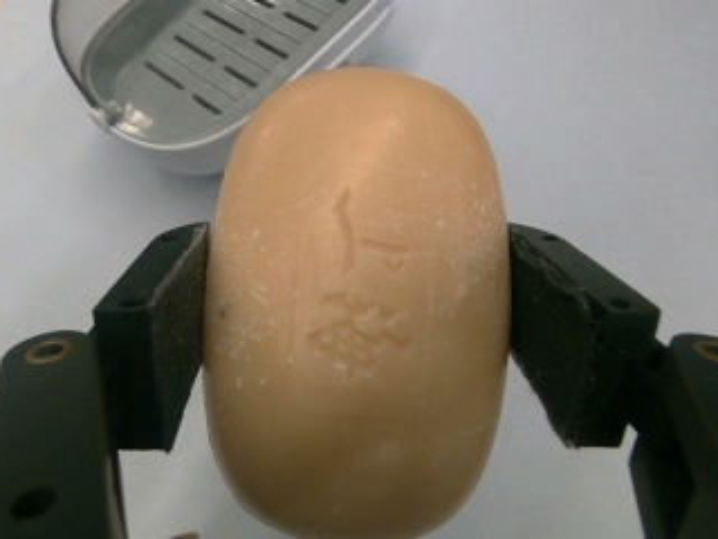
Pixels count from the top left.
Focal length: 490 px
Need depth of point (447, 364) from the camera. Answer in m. 0.084 metres
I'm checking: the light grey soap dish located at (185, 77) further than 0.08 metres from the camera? Yep
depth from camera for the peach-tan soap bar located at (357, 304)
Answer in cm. 8.0 centimetres
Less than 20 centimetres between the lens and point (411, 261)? Yep
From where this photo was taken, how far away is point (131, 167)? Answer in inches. 8.1 inches
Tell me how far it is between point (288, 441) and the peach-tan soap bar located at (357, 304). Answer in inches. 1.0 inches
